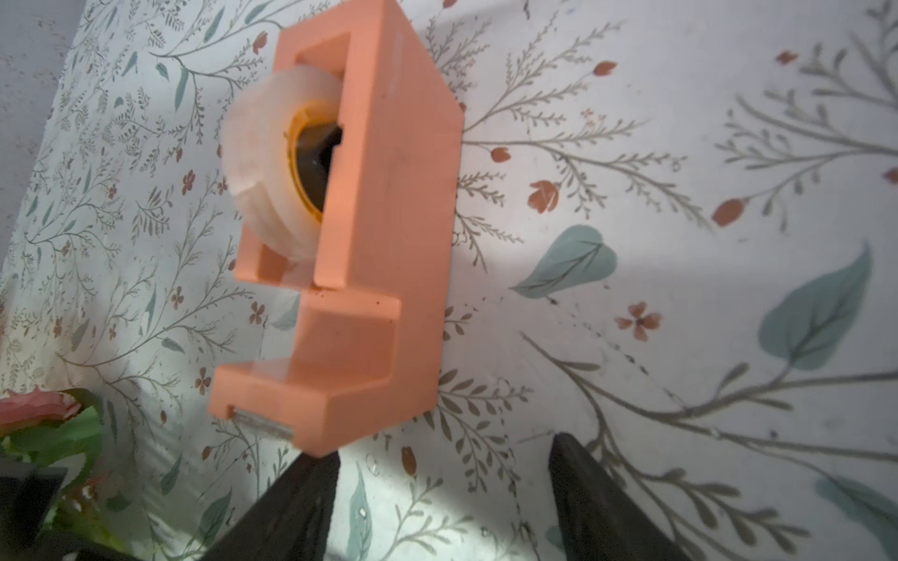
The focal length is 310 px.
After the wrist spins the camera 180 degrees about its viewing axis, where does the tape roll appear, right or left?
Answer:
right
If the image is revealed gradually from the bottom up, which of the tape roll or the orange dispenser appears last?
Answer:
the tape roll
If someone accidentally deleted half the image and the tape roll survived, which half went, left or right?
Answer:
right
